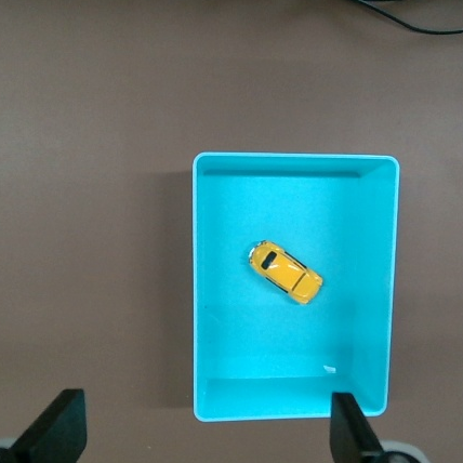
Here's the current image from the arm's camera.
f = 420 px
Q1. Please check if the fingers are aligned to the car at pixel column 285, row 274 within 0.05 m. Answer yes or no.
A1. no

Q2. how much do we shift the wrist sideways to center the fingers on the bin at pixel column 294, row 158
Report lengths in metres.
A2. Probably 0.078 m to the right.

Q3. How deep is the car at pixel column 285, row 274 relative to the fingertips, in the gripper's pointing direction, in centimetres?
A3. About 38.0 cm, forward only.

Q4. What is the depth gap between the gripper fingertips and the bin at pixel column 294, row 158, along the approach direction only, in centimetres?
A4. The bin at pixel column 294, row 158: 34.1 cm.

